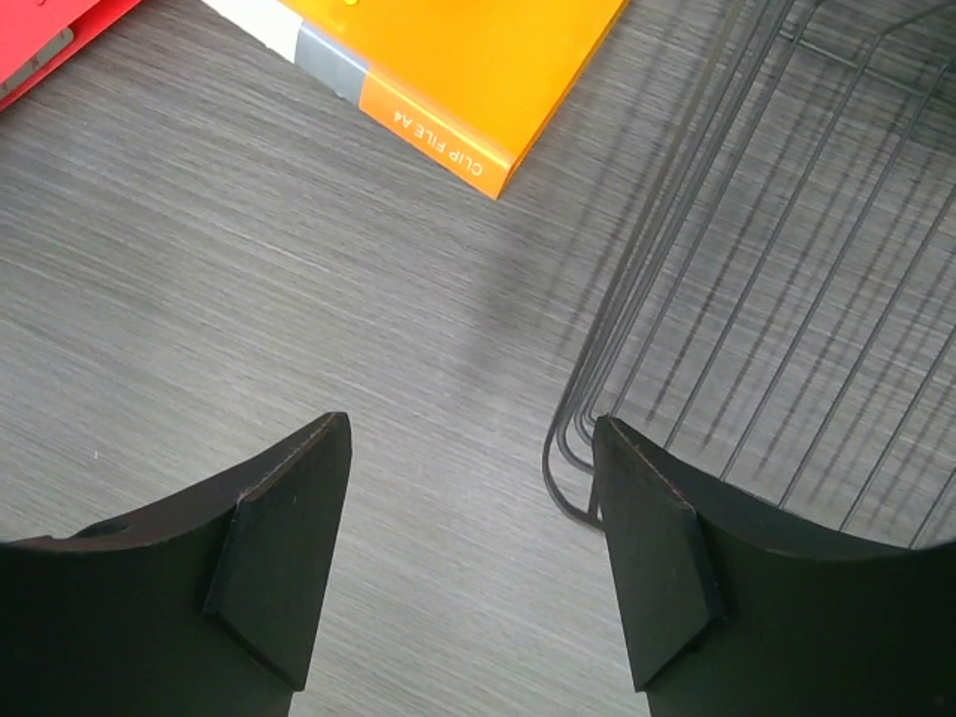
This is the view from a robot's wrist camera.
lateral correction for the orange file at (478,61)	Right by 0.001 m.
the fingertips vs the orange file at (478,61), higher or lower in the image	Lower.
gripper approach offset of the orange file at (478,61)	0.205 m.
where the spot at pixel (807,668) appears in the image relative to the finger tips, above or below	Below.
